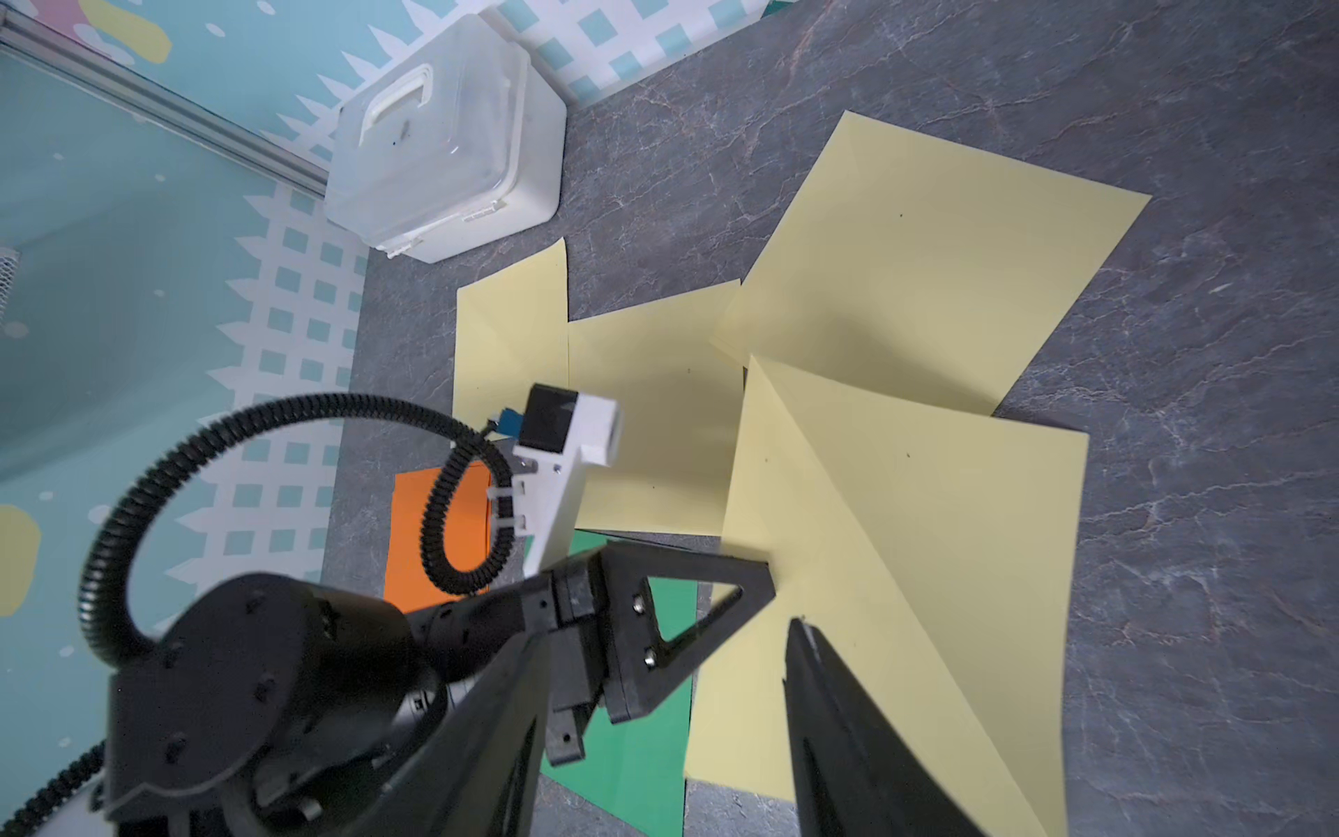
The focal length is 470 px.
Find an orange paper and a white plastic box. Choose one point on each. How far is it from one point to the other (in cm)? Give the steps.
Orange paper: pixel (411, 591), depth: about 55.8 cm
White plastic box: pixel (448, 137), depth: about 42.4 cm
Offset across the image: about 44.5 cm
Depth offset = 55.8 - 42.4 = 13.4 cm
Distance = sqrt(offset across the image^2 + depth offset^2) = sqrt(44.5^2 + 13.4^2) = 46.5 cm
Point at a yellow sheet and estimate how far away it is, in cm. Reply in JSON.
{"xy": [936, 248], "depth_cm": 31.1}
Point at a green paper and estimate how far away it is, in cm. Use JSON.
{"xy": [630, 774], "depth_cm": 36.8}
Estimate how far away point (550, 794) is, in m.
0.405
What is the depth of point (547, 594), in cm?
19.4
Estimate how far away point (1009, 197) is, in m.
0.293
